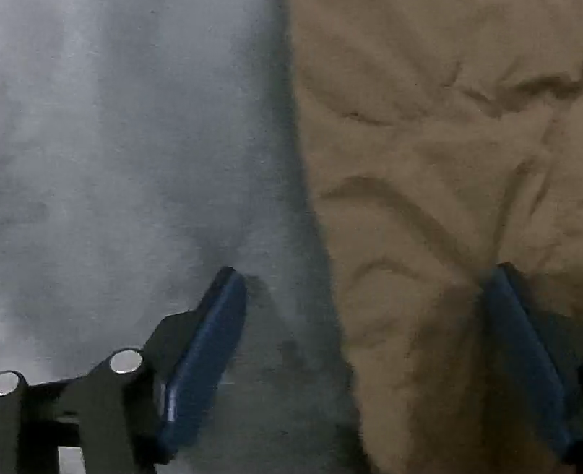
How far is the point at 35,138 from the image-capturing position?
0.131m

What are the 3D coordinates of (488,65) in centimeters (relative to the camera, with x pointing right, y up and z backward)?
(5.7, 5.0, -11.3)

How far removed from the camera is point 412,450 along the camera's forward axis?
10.2 centimetres

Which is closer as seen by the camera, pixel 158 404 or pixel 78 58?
pixel 158 404

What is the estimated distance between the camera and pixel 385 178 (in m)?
0.113

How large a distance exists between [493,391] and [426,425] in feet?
0.066

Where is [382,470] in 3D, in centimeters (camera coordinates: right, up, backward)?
(2.1, -6.1, -10.2)

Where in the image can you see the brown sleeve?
(472, 64)

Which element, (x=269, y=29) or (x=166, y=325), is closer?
(x=166, y=325)

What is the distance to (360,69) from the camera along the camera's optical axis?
118 mm

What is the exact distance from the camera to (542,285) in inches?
4.08

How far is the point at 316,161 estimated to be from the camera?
0.385 ft

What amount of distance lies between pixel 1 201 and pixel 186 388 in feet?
0.329

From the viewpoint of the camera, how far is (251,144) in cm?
12.7

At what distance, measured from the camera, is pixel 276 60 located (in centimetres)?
13.1

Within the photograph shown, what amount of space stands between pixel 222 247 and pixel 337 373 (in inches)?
1.81

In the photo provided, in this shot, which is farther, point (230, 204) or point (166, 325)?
point (230, 204)

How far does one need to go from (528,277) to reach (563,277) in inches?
0.40
